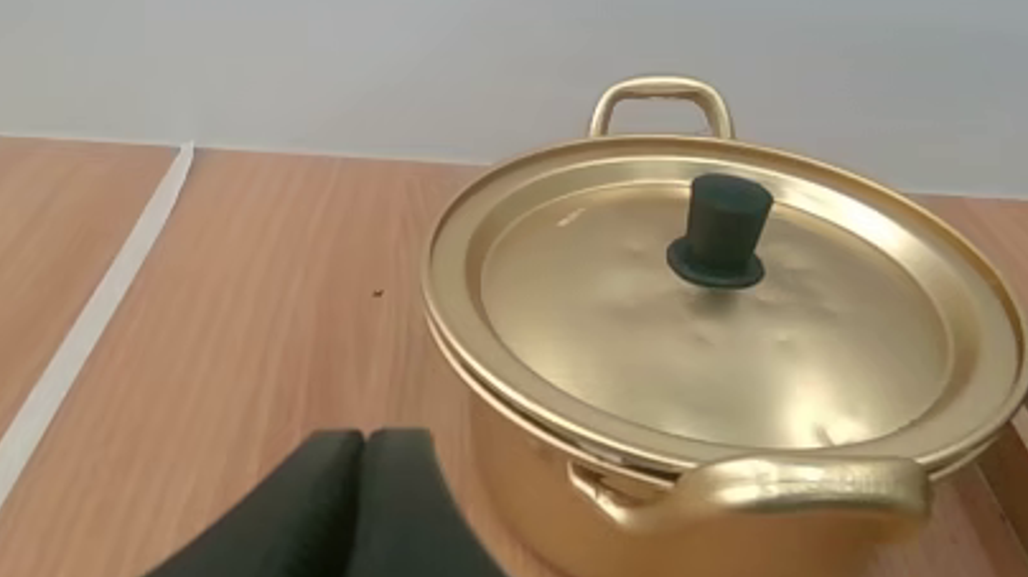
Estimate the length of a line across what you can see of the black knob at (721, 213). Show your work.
Actual size ≈ 3.2 cm
Edges: (711, 284), (727, 174)
Size in pixels = √((727 - 711)² + (284 - 174)²) = 111 px
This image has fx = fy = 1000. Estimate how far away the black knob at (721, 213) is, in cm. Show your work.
Distance = focal length · actual size / size in pixels = 1000 · 3.2 / 111 = 28.8 cm
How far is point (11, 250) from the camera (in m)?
0.414
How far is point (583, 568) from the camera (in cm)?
27.2
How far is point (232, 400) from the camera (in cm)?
34.4
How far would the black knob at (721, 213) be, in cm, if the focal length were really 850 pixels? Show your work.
Distance = focal length · actual size / size in pixels = 850 · 3.2 / 111 = 24.5 cm
